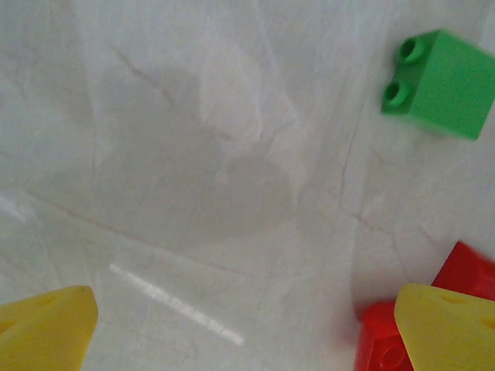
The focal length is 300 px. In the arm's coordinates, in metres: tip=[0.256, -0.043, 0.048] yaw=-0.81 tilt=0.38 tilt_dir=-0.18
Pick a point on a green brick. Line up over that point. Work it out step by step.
Green brick: pixel (441, 81)
Where the gripper would land: (220, 255)
Gap right in the picture ≈ 0.080 m
Gap up in the picture ≈ 0.067 m
Picture right, in the arm's axes = (cos(yaw), sin(yaw)) = (cos(-0.81), sin(-0.81)) = (0.689, -0.724)
Picture up, in the arm's axes = (-sin(yaw), cos(yaw)) = (0.724, 0.689)
Move = gap right × picture right + gap up × picture up = 0.080 × (0.689, -0.724) + 0.067 × (0.724, 0.689) = (0.104, -0.012) m
New position = tip + move = (0.256, -0.043) + (0.104, -0.012) = (0.360, -0.055) m
Distance to move = √(0.104² + (-0.012)²) = 0.105 m
Lined up before the move (within 0.02 m)? 0.105 ≥ 0.02, so no
